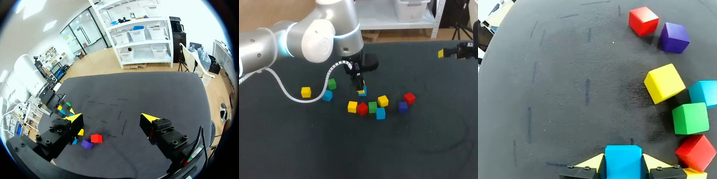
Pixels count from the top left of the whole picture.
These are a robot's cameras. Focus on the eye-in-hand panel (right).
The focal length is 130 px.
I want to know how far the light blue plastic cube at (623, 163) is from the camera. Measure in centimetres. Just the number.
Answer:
9.0
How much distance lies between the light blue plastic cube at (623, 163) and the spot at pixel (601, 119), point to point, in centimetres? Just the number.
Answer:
6.0
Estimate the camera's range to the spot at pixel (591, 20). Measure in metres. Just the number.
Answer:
0.198
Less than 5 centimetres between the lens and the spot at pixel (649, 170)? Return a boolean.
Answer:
False
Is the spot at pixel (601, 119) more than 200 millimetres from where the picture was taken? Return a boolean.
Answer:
False
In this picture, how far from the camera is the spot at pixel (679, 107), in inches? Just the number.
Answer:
4.4
